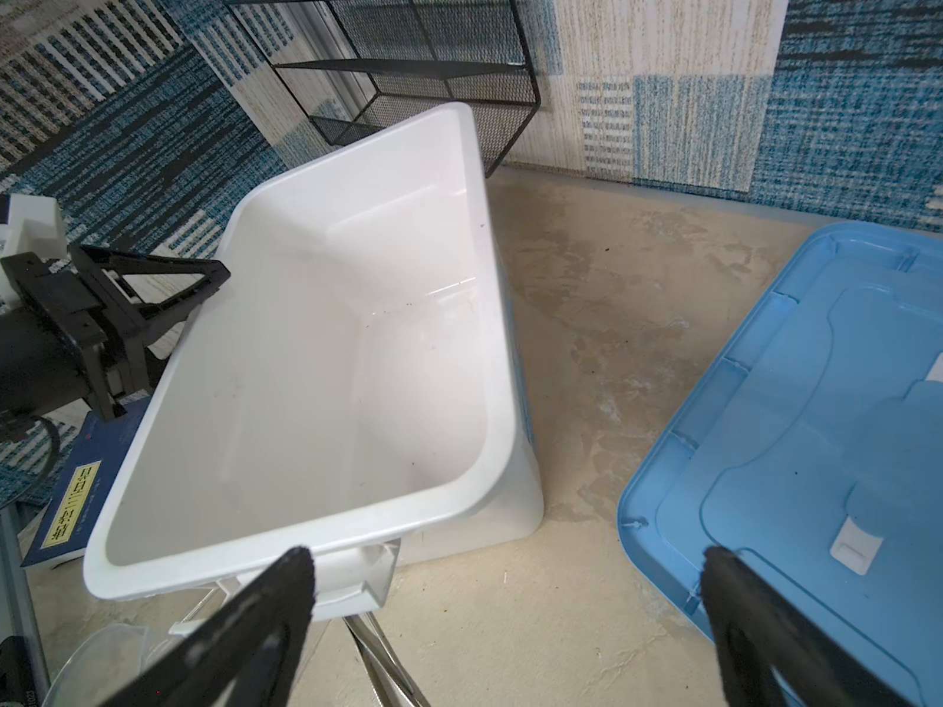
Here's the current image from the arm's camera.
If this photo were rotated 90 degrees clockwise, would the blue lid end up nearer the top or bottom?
bottom

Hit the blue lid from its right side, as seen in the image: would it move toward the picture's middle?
yes

